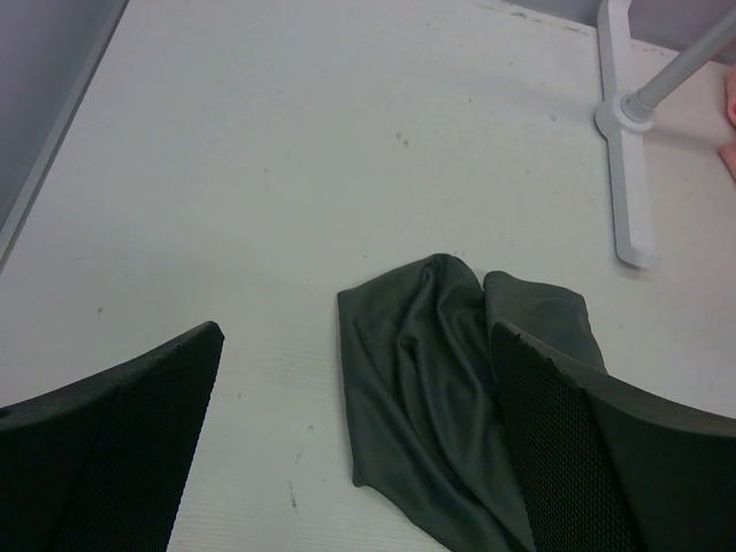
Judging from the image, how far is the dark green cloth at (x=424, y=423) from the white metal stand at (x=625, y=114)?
0.398 m
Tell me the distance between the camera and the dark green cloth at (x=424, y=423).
0.351 m
